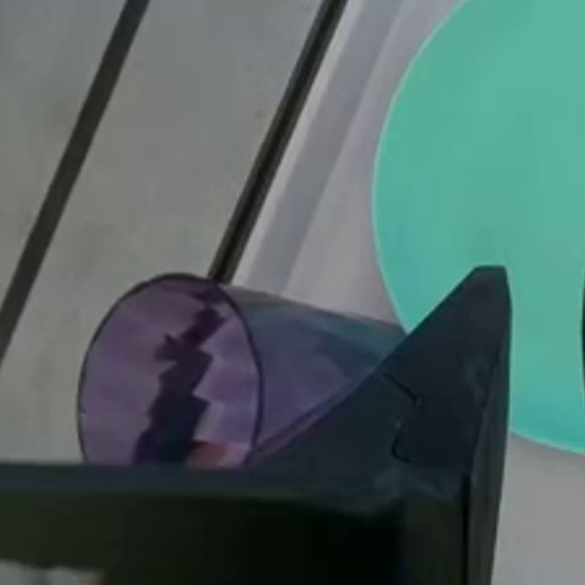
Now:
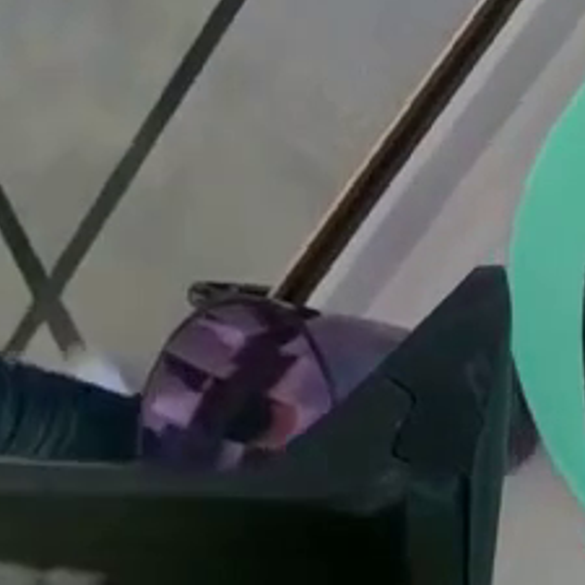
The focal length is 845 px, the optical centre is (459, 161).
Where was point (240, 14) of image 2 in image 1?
[78, 183]
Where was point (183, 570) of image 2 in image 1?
on the gripper
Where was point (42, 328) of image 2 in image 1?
out of view
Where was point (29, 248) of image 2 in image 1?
out of view
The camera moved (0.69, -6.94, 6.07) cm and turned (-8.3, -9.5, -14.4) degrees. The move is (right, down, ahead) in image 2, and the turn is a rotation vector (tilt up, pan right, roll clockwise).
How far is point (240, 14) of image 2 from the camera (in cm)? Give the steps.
Same point in image 1: (78, 183)
Lens distortion: small
With the camera's turn undone = (78, 183) rotated by (8.3, 9.5, 14.4) degrees = (252, -11)
Disparity in y = -11 - 14 = -25 px
Pixels from centre = -11 - 161 = -172 px
Depth = (focal length * move down - pixels from centre * move ahead) / disparity = (845 * (-6.94) - (-172) * 6.07) / (-25) = (-5864.3 - (-1044.04)) / (-25) = -4820.26 / (-25) = 192.8 cm
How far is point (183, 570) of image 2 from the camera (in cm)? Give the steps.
Same point in image 1: it moves with the camera, so can't triangulate
Depth: about 3.6 cm
